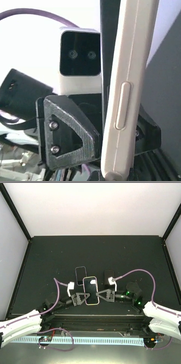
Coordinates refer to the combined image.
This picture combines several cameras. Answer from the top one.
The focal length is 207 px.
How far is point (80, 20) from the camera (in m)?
0.632
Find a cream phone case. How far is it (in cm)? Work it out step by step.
Location: (124, 61)
Endpoints: (107, 104), (139, 109)
Size in pixels = sqrt((139 - 107)^2 + (109 - 104)^2) = 32 px
True size ≈ 1.2 cm
Depth = focal length * true size / size in pixels = 207 * 1.2 / 32 = 7.8 cm
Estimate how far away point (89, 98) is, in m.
0.202
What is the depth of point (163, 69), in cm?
54.0
